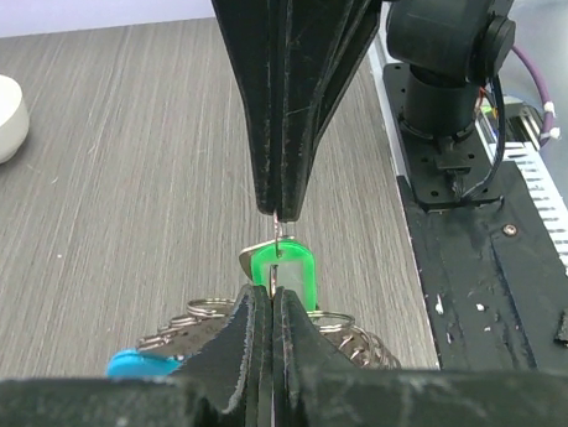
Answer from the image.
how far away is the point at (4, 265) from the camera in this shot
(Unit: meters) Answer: 0.401 meters
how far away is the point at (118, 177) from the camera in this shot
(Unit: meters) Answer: 0.458 meters
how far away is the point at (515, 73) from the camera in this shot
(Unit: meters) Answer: 0.510 meters
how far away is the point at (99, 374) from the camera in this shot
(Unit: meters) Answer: 0.331 meters
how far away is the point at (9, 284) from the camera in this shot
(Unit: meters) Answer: 0.388 meters
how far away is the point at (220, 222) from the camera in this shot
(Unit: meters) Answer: 0.412 meters
